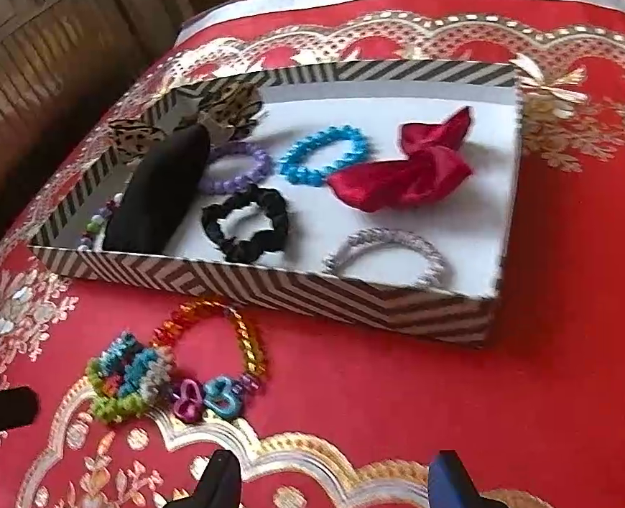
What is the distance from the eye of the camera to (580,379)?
159mm

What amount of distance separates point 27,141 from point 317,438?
64.3cm

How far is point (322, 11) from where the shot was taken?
1.525 ft

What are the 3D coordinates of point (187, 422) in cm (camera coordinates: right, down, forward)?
(-6.1, 7.9, 19.7)

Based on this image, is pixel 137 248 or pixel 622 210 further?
pixel 137 248

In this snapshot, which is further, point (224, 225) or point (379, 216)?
point (224, 225)

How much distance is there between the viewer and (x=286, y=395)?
0.193 meters

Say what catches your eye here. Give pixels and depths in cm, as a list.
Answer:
- striped tray (252, 281): 20.9 cm

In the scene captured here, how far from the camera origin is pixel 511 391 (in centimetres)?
16.5

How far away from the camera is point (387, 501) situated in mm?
148

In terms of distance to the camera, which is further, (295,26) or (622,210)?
(295,26)

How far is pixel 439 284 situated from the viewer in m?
0.208

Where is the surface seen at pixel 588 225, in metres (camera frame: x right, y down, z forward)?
(0.152, -0.023, 0.214)

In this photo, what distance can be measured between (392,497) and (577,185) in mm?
213

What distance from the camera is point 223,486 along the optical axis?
90mm

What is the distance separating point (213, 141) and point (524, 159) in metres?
0.223

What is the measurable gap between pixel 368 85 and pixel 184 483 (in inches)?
12.57

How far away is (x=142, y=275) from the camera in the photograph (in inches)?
9.93
